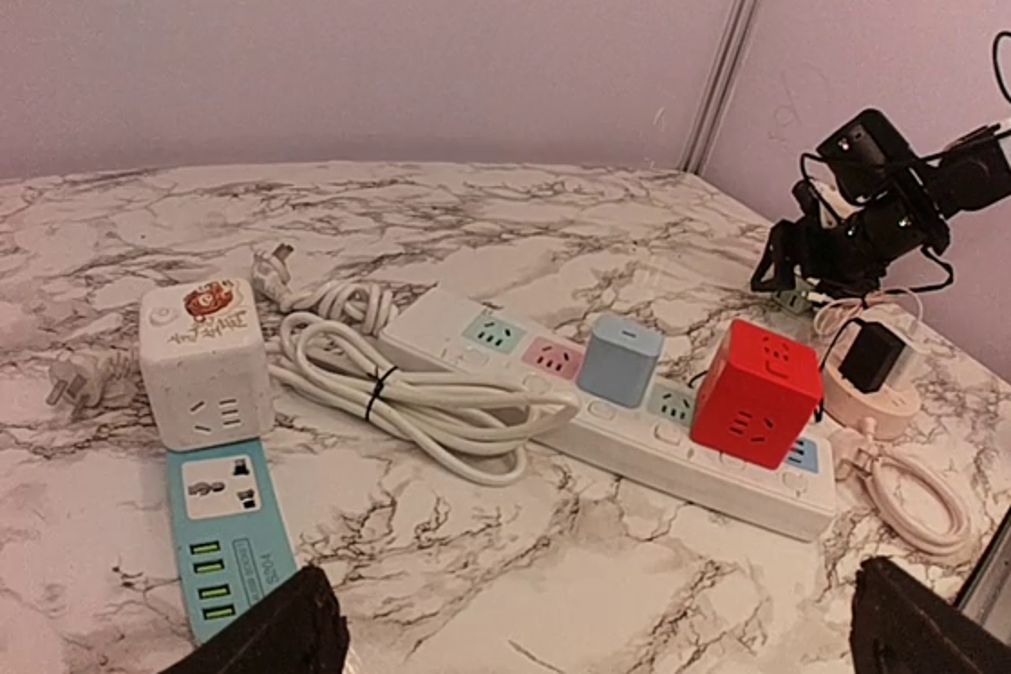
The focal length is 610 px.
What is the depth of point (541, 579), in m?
0.274
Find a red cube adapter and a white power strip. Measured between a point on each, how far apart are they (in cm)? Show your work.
Red cube adapter: at (762, 393), depth ≈ 32.7 cm
White power strip: at (444, 331), depth ≈ 38.0 cm
Gap across the image ≈ 19.0 cm
Depth gap = 38.0 − 32.7 = 5.3 cm
Distance = √(gap across the image² + depth gap²) = √(19.0² + 5.3²) = 19.7 cm
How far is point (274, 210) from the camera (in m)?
0.517
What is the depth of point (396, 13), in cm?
63.3
